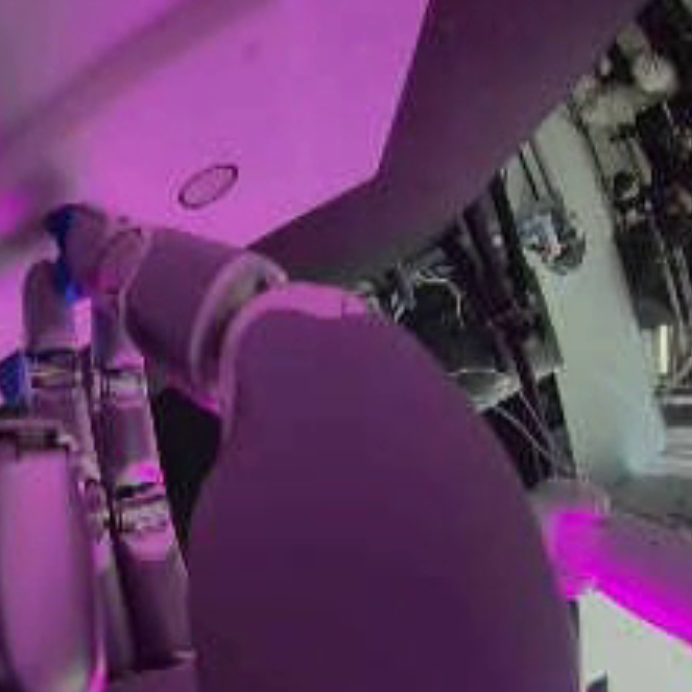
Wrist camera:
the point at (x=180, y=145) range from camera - 112 millimetres
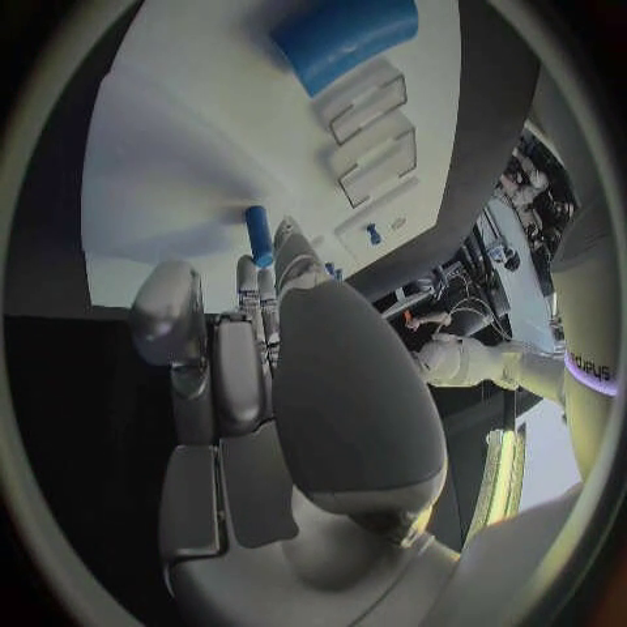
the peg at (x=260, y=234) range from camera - 121 millimetres
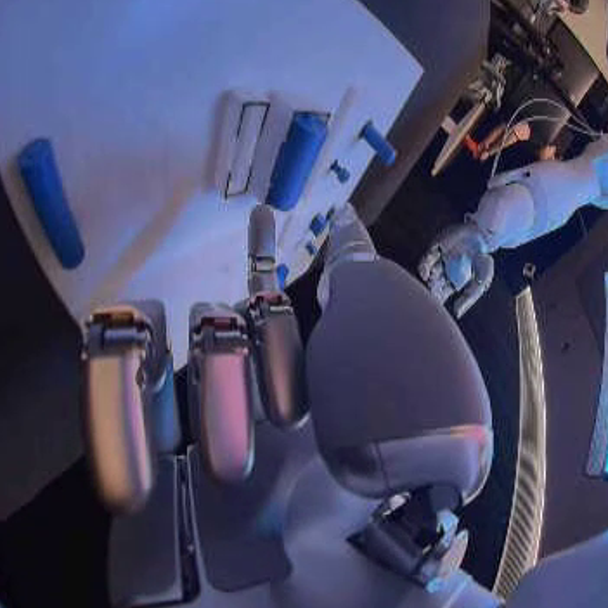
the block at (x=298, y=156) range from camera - 140 millimetres
